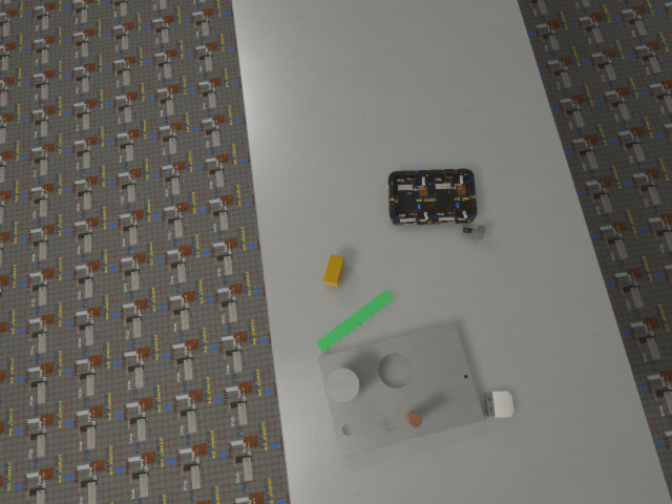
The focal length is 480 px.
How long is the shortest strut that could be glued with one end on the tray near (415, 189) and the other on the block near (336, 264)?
102 millimeters.

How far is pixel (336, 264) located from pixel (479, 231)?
231 millimeters.

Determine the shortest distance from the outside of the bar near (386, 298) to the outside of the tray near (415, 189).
109 millimeters.

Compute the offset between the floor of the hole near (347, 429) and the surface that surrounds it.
5 millimeters.

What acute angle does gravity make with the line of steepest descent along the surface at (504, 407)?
89 deg.

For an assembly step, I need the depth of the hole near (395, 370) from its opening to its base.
10 millimeters.

